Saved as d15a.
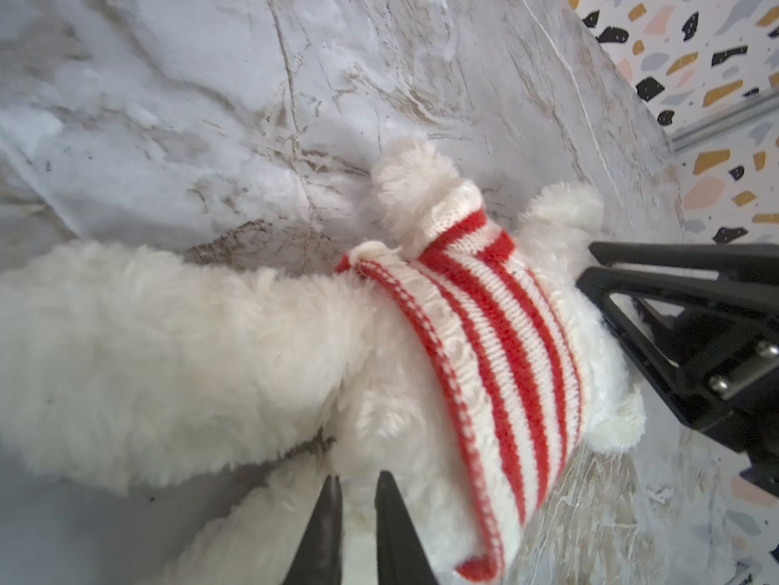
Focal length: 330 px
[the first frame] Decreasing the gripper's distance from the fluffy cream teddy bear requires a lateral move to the left.
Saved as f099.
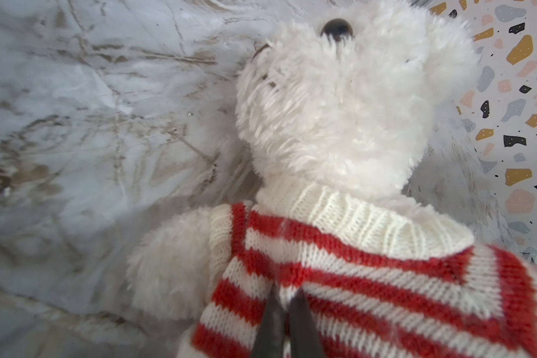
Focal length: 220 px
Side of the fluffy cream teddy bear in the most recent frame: right.
